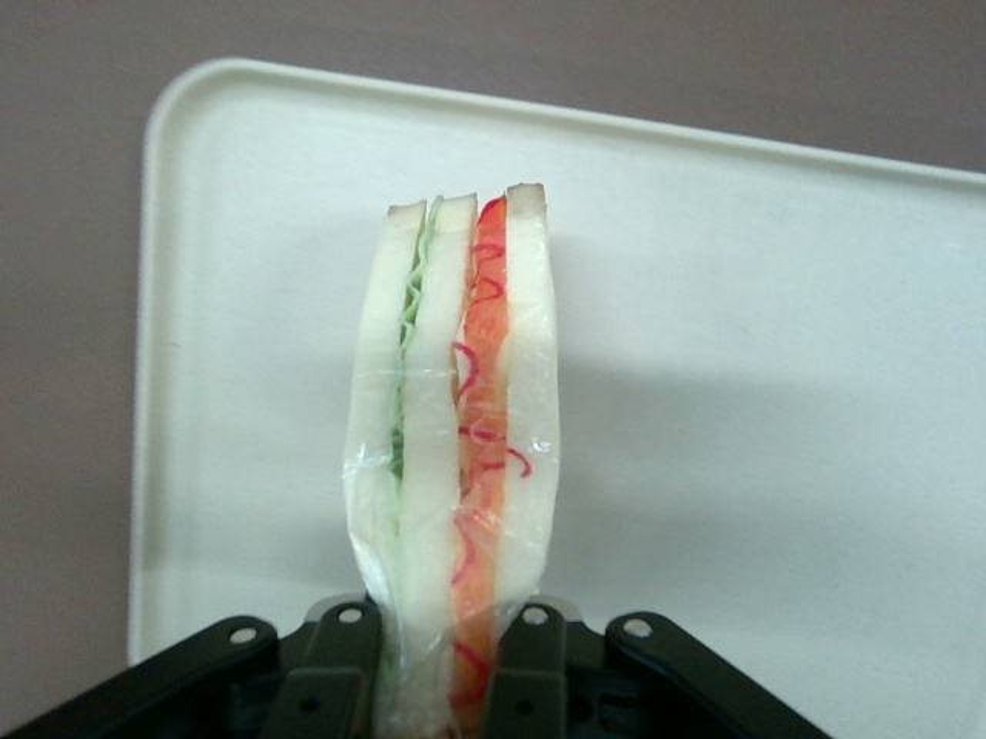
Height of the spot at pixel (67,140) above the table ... 0 millimetres.
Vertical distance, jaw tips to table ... 80 millimetres.
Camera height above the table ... 231 millimetres.
